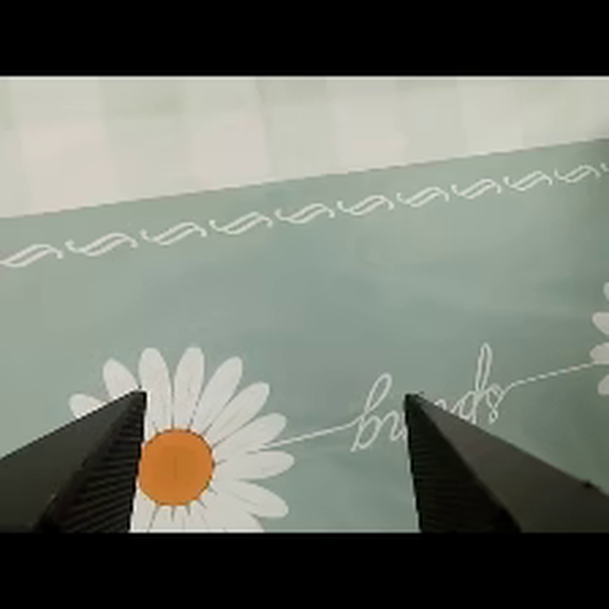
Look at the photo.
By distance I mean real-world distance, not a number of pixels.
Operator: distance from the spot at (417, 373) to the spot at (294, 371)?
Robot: It's about 0.071 meters.
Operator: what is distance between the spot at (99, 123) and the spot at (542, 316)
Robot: Around 0.269 meters, point to point.
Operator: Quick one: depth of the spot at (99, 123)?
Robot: It's 0.312 meters away.
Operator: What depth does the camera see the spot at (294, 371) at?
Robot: Maybe 0.340 meters.
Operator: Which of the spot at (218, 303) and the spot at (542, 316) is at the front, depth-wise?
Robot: The spot at (218, 303) is closest.
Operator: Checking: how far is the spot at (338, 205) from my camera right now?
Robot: 0.349 meters from the camera.
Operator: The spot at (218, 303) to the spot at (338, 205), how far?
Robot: I'd say 0.084 meters.
